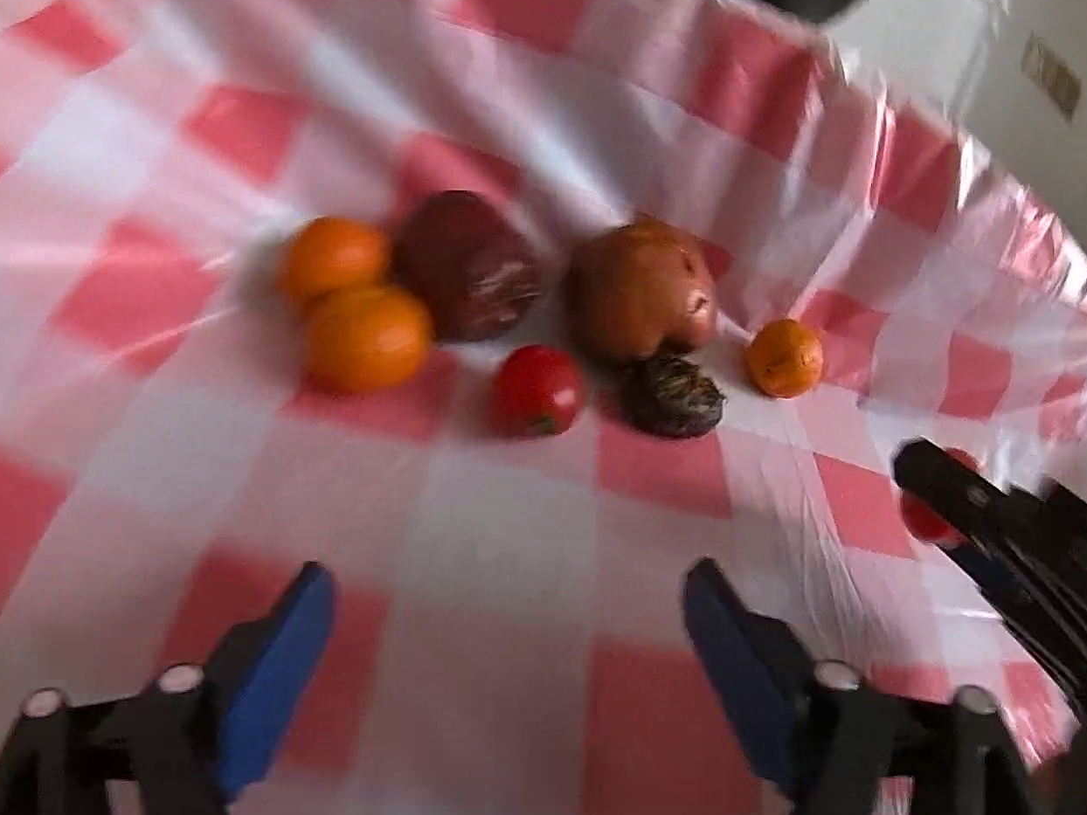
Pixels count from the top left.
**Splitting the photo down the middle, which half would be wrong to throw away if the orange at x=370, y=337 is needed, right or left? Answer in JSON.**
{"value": "left"}

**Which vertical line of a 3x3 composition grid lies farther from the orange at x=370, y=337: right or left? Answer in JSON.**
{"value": "right"}

